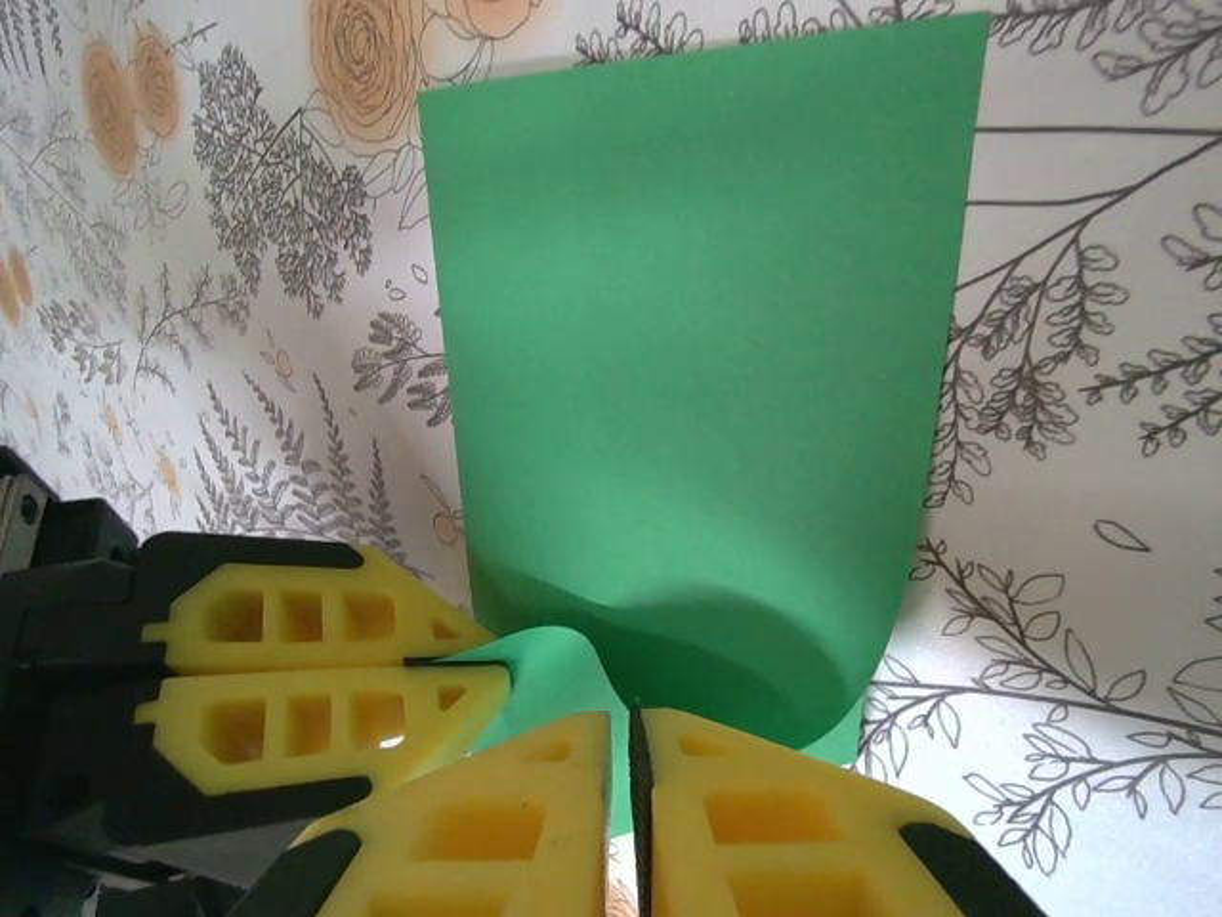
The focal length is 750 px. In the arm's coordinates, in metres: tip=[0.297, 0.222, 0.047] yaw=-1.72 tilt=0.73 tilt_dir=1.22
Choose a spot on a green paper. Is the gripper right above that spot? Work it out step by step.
Green paper: at (697, 249)
Where the gripper would land: (770, 629)
Gap right in the picture ≈ -0.015 m
Gap up in the picture ≈ 0.057 m
Picture right, in the arm's axes = (cos(yaw), sin(yaw)) = (cos(-1.72), sin(-1.72)) = (-0.149, -0.989)
Picture up, in the arm's axes = (-sin(yaw), cos(yaw)) = (0.989, -0.149)
Move = gap right × picture right + gap up × picture up = -0.015 × (-0.149, -0.989) + 0.057 × (0.989, -0.149) = (0.059, 0.006) m
New position = tip + move = (0.297, 0.222) + (0.059, 0.006) = (0.356, 0.228) m
Distance to move = √(0.059² + 0.006²) = 0.059 m
Lined up (within 0.02 m)? 0.059 ≥ 0.02, so no
